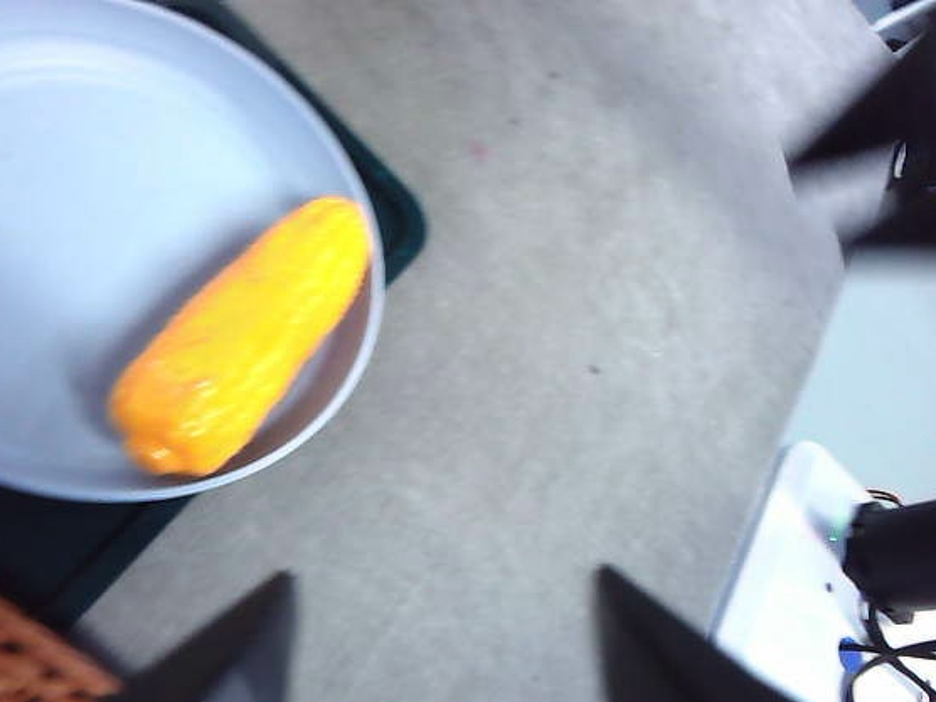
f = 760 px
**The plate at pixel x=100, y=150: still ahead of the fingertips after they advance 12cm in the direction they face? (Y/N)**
Y

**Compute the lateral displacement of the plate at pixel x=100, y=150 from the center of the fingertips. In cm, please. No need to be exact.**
Left: 14cm

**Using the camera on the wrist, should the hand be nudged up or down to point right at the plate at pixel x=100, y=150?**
Up

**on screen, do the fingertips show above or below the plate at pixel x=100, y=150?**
Below

